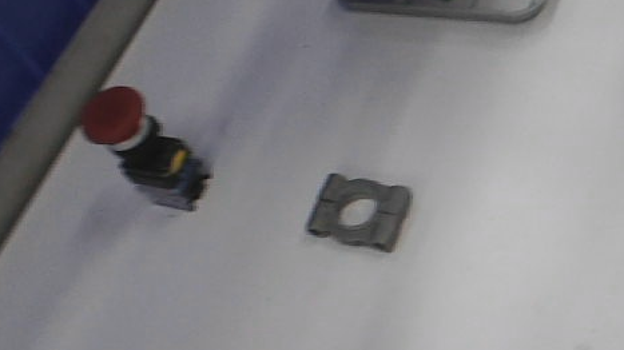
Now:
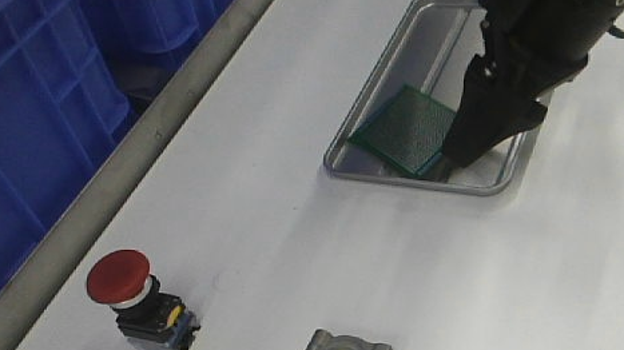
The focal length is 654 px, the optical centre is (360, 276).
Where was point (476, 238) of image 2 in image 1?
[505, 70]
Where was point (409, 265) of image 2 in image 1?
[430, 103]
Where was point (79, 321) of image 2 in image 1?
[89, 170]
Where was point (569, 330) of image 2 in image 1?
[604, 166]
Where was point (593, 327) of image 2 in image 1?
out of view
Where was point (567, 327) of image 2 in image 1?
[601, 163]
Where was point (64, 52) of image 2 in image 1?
out of view
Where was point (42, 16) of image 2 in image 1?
out of view
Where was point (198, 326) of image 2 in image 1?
[208, 174]
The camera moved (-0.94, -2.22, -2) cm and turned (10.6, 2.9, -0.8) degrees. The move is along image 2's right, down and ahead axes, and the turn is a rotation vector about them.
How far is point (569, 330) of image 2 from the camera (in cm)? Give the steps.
Same point in image 1: (604, 166)
Lens distortion: small
Without the rotation = (604, 166) rotated by (-10.6, -2.9, 0.8) degrees = (565, 292)
Disparity in y = 292 - 330 = -38 px
Pixels from centre = 292 - 276 = 16 px
Depth = (focal length * move down - pixels from centre * move ahead) / disparity = (654 * (-2.22) - 16 * (-2)) / (-38) = (-1451.88 - (-32)) / (-38) = -1419.88 / (-38) = 37.4 cm
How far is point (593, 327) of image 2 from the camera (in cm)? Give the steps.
Same point in image 1: out of view, so can't triangulate
Depth by eye ~ 38.0 cm
